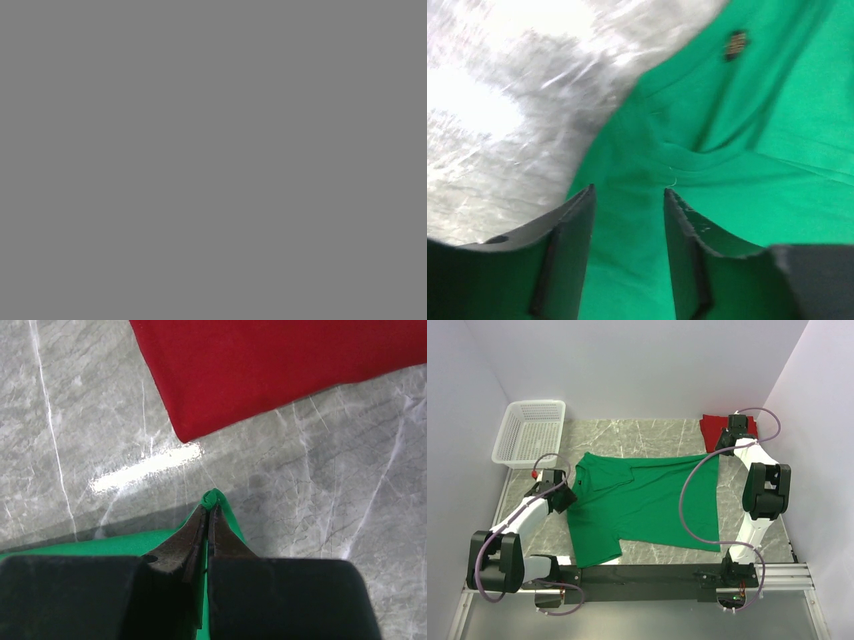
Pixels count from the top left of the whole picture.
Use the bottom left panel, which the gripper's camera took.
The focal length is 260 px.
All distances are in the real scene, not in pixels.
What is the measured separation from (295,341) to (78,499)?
9.04 inches

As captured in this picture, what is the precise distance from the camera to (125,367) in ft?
0.713

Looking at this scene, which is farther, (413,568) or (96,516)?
(96,516)

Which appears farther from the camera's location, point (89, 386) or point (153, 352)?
point (89, 386)

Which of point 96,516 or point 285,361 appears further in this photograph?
point 96,516

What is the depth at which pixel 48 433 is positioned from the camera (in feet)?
0.797

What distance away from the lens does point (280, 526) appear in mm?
218

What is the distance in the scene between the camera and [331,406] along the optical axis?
0.193 m

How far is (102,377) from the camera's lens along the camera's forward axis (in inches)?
8.76

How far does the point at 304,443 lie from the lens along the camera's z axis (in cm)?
20.2

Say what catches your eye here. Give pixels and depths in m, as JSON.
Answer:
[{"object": "red shirt", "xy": [267, 366], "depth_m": 0.173}]

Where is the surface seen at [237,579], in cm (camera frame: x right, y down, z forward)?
(0.2, 1.2, 3.2)

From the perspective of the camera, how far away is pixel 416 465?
19.0cm

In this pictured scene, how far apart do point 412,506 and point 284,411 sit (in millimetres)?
121

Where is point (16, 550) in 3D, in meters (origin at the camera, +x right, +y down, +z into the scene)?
(-0.217, 0.077, 0.278)

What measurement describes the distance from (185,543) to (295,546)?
154 mm

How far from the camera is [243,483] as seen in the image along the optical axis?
217mm

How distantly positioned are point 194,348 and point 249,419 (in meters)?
0.065
